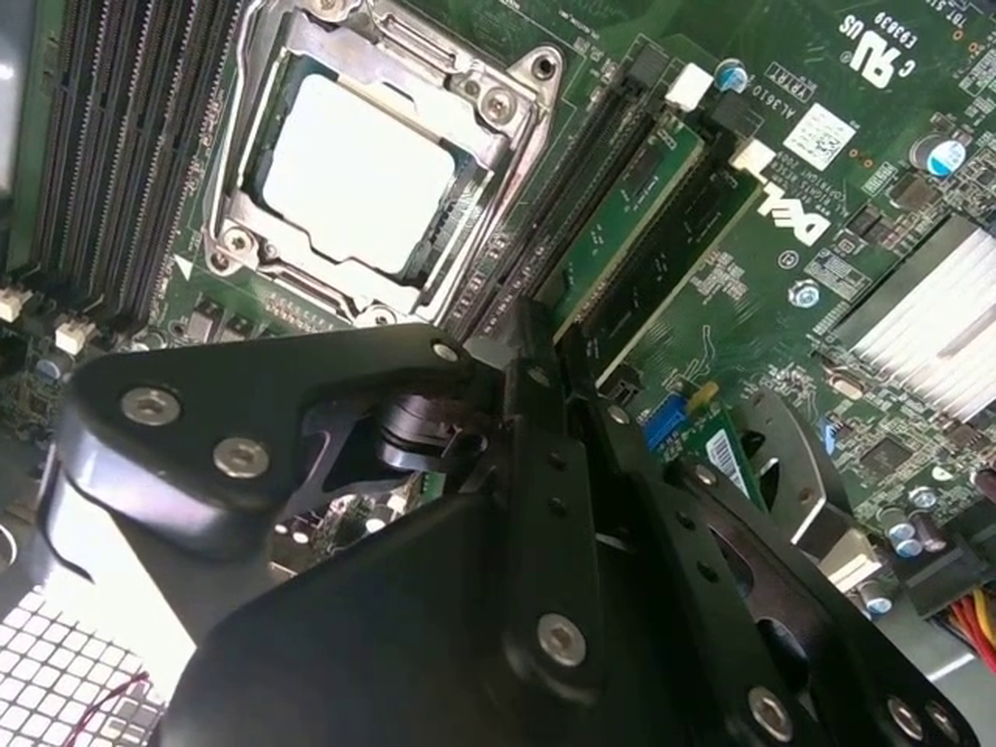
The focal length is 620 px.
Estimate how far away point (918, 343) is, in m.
0.163
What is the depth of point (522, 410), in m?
0.116
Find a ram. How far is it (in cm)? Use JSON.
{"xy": [631, 234], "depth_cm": 14.4}
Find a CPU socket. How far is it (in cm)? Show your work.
Location: (374, 173)
Opposite edges: (225, 121), (513, 202)
Apparent span = sqrt((513 - 225)**2 + (202 - 121)**2) = 299 px
Physical span ~ 7.9 cm
Depth = focal length * physical span / apparent span = 620 * 7.9 / 299 = 16.4 cm
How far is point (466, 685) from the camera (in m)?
0.063
